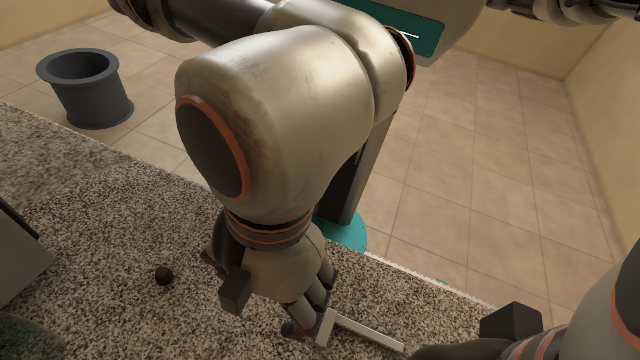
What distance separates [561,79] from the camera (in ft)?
11.277

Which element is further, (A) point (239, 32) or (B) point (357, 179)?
(B) point (357, 179)

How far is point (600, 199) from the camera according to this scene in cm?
221.8

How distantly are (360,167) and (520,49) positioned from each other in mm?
3408

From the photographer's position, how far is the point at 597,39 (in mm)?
3085

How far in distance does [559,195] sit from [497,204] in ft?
1.852

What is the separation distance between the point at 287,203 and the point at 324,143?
33 millimetres

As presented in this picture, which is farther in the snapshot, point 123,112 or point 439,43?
point 123,112

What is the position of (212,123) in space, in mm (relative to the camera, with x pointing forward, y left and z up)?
(111, 40, 21)

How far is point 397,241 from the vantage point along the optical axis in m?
1.722

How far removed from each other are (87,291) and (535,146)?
3.051m

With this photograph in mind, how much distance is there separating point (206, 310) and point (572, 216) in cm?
247.7

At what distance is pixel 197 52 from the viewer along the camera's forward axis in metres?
2.730

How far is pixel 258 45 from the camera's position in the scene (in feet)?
0.390

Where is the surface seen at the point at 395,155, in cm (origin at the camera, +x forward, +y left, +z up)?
(220.5, -55.6, 18.1)

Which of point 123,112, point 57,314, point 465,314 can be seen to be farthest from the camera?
point 123,112

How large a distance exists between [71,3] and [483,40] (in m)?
4.177

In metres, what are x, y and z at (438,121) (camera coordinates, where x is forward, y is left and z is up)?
(2.572, -1.019, 0.503)

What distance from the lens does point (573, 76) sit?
10.735 ft

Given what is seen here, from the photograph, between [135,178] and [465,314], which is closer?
[465,314]

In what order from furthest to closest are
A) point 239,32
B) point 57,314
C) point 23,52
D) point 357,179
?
point 23,52
point 357,179
point 57,314
point 239,32

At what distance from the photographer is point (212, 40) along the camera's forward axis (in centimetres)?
22.5

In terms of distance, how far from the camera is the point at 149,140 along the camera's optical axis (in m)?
1.949
